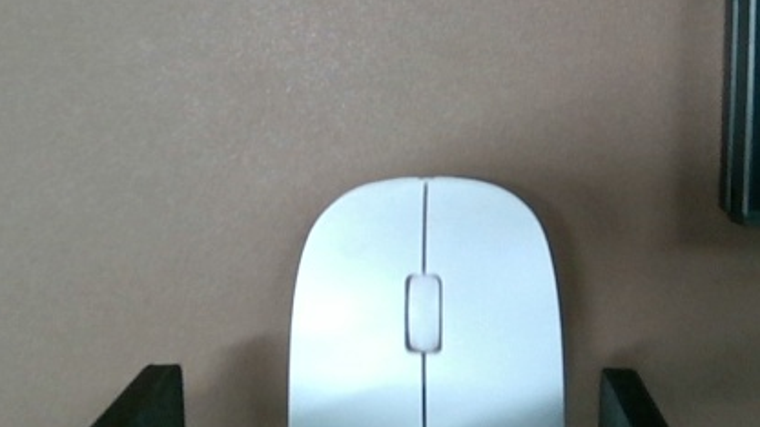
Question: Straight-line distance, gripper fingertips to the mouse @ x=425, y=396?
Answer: 0.9in

